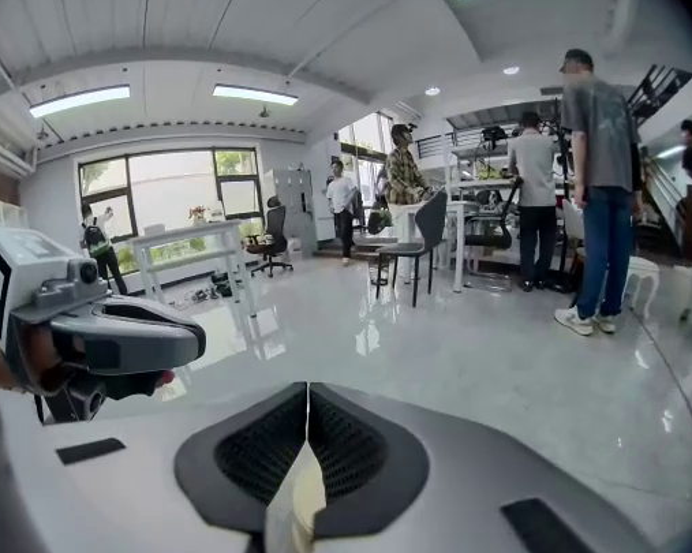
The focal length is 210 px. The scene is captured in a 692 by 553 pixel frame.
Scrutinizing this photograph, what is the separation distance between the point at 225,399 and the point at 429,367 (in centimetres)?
93.2

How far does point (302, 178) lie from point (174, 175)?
8.532 feet

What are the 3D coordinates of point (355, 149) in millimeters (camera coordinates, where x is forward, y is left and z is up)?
(5608, -371, 3735)

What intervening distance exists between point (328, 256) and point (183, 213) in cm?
300.5

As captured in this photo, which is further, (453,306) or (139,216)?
(139,216)

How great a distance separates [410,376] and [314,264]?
2821 mm

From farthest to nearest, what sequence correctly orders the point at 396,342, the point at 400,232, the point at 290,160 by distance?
the point at 290,160 > the point at 400,232 > the point at 396,342

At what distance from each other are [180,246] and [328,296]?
3283 mm

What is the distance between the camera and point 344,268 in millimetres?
3010

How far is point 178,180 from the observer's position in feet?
9.663

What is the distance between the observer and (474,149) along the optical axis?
6.676 ft

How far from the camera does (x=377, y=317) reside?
143.9 centimetres

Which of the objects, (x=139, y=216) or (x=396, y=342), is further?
(x=139, y=216)

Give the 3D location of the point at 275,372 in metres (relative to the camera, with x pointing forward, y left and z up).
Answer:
(0.915, 0.342, -0.476)

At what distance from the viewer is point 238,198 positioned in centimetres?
387.1

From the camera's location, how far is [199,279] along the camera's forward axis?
329.9cm

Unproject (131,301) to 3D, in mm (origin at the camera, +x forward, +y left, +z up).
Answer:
(119, 182, -20)

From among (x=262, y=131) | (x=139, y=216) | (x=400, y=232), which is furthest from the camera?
(x=262, y=131)

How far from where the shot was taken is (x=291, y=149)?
425.1 cm

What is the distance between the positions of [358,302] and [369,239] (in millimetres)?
2521

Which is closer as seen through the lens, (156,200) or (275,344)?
(275,344)

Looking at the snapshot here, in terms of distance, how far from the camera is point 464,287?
1.857m

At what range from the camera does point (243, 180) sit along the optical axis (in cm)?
386.9
